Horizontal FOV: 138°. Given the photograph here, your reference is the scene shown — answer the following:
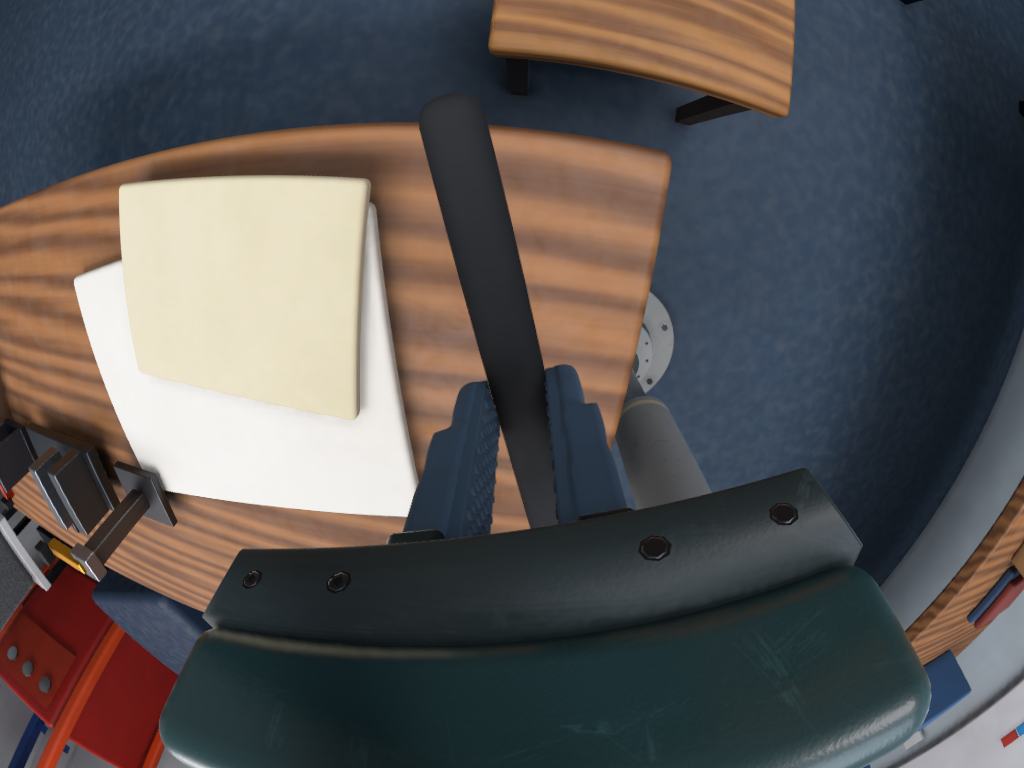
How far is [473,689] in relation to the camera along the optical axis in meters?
0.041

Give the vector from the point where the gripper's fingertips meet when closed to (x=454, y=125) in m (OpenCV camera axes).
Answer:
(-0.019, -0.077, -0.050)

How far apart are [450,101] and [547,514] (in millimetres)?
150

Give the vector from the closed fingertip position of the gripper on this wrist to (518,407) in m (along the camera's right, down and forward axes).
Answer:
(-0.001, 0.003, -0.009)

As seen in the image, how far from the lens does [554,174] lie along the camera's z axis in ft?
1.040

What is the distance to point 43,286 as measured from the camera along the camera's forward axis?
0.352 metres

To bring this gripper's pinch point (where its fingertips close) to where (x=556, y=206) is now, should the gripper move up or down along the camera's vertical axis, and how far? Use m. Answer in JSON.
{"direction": "up", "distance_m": 0.151}

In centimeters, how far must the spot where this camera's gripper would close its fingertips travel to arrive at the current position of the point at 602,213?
24.1

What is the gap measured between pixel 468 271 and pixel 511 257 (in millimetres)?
13

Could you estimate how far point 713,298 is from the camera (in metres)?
1.105

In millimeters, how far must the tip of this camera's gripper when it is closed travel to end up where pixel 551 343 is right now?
238

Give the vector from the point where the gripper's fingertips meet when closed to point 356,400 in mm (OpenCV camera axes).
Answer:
(-148, 10, 225)

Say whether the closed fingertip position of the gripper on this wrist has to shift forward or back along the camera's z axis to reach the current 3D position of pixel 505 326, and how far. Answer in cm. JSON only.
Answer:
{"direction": "back", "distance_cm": 2.2}

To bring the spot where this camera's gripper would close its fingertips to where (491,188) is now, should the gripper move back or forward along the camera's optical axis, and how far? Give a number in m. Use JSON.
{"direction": "back", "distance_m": 0.039}

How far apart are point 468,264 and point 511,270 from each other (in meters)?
0.013

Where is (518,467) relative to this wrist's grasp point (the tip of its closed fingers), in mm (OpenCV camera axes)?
(-1, 26, 4)

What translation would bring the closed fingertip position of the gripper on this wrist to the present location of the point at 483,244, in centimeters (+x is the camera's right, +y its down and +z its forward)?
(-1.2, -4.5, -3.4)

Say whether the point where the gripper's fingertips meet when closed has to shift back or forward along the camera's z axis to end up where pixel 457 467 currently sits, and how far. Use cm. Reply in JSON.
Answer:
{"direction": "back", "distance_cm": 4.7}

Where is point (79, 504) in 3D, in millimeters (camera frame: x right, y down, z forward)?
(-697, 194, 413)

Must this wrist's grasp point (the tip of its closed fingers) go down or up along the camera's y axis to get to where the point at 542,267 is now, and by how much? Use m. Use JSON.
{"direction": "up", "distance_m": 0.104}
